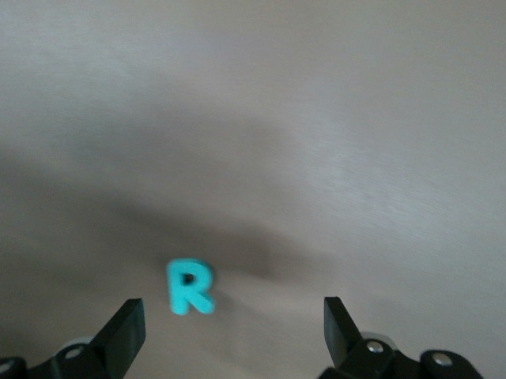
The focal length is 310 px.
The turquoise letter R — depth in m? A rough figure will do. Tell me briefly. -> It's 0.19 m away.
